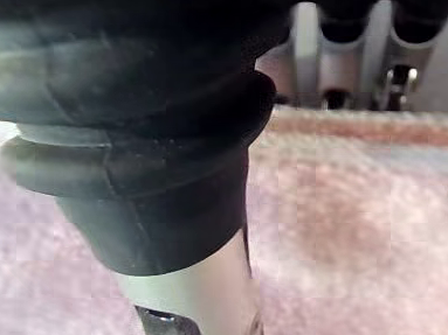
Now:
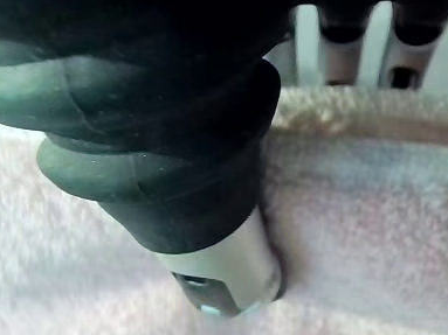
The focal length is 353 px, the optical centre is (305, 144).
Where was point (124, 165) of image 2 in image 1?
moved
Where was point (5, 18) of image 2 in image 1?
on the gripper
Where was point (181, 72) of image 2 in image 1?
on the gripper
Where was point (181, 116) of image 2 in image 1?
on the gripper
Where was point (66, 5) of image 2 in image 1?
on the gripper
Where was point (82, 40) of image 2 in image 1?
on the gripper
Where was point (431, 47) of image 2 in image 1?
on the gripper
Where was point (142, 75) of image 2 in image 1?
on the gripper
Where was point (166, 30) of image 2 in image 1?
on the gripper
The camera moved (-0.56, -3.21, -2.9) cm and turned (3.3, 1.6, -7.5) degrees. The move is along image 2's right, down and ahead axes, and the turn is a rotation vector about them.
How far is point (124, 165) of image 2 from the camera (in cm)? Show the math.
Match in image 1: it moved, so can't triangulate
Estimated depth ≈ 6.1 cm
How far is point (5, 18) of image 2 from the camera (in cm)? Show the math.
Match in image 1: it moves with the camera, so can't triangulate
Estimated depth ≈ 4.0 cm
